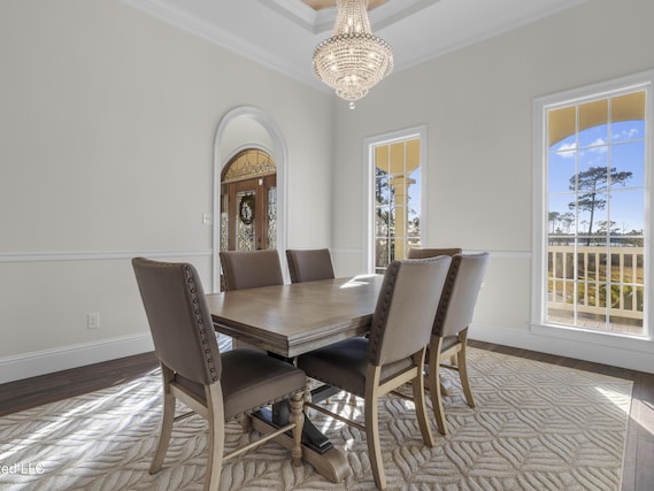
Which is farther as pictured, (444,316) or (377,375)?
(444,316)

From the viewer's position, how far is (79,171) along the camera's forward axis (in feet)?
9.26

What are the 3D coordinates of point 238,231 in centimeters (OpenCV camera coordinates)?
(-173, -27, 709)

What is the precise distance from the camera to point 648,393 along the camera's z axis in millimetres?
2553

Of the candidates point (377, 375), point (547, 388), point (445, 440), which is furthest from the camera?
point (547, 388)

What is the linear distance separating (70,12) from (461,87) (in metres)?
3.59

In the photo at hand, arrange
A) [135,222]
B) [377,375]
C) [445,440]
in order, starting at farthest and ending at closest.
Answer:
[135,222] > [445,440] > [377,375]

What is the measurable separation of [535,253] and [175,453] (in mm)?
3311

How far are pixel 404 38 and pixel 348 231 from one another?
2.32m

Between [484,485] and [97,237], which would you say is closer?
[484,485]

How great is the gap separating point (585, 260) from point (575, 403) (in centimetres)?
152

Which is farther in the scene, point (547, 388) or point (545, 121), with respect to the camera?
point (545, 121)

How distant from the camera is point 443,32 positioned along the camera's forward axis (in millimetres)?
3820

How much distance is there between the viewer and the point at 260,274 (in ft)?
8.58

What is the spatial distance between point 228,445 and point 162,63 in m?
3.20

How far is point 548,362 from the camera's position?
3172mm

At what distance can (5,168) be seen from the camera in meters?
2.47

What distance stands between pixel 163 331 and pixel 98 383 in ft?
5.27

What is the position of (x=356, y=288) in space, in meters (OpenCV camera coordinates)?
(0.19, 0.28, 2.46)

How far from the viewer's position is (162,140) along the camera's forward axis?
3.32 metres

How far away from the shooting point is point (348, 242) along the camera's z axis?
497 cm

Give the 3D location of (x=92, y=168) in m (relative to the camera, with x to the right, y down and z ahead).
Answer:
(-1.90, -0.62, 2.89)

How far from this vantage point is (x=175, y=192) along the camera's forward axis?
11.3 feet
